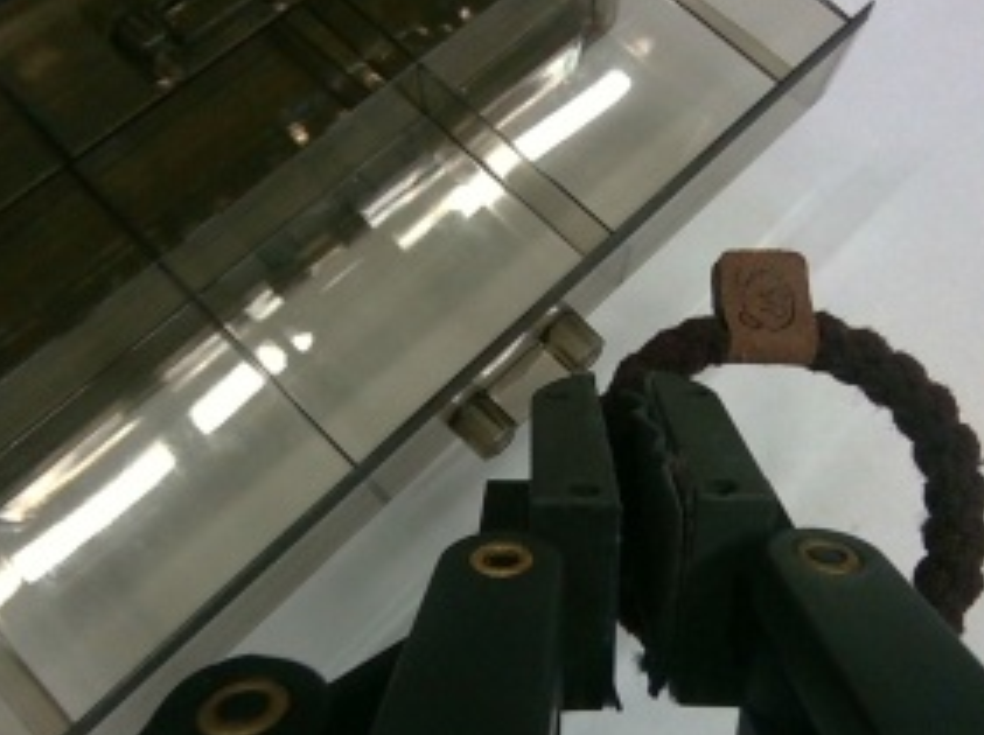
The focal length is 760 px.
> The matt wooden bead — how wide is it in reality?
about 13 mm
